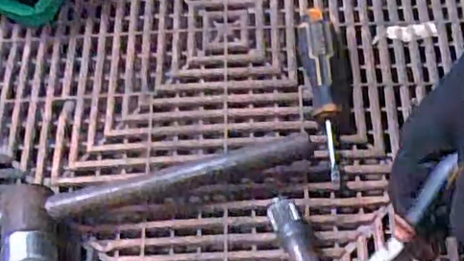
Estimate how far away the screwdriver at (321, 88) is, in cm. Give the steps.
Edge pixels: (313, 8), (333, 188)
Physical span parallel to the image plane ≈ 14.5 cm
Span in pixels = √((333 − 313)² + (188 − 8)²) = 181 px
Focal length ≈ 630 px
Depth = focal length × physical span ÷ span in pixels = 630 × 14.5 ÷ 181 = 50.5 cm
